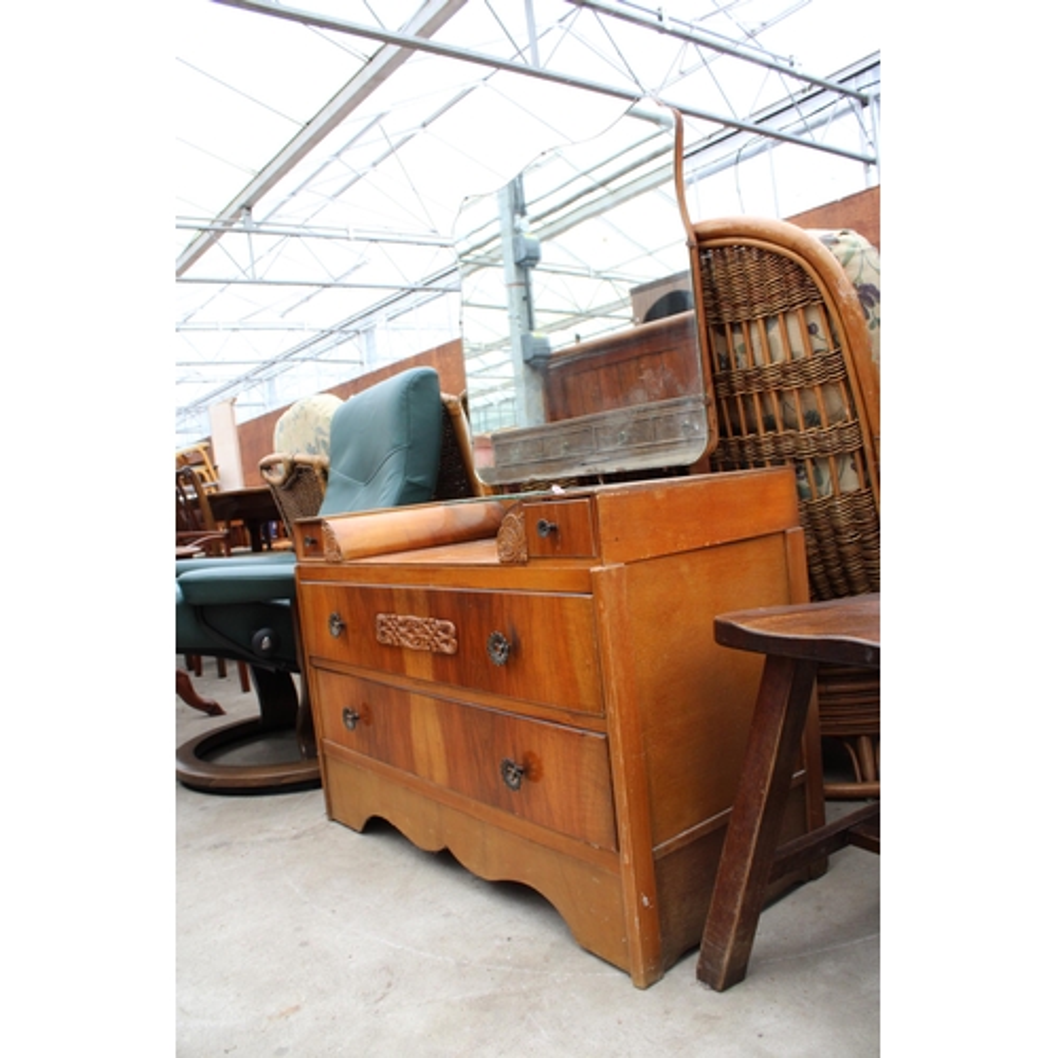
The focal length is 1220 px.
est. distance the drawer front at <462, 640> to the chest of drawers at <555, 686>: 24 cm
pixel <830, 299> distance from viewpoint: 210 cm
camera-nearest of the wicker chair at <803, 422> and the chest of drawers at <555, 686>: the chest of drawers
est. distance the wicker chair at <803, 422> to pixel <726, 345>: 20 cm
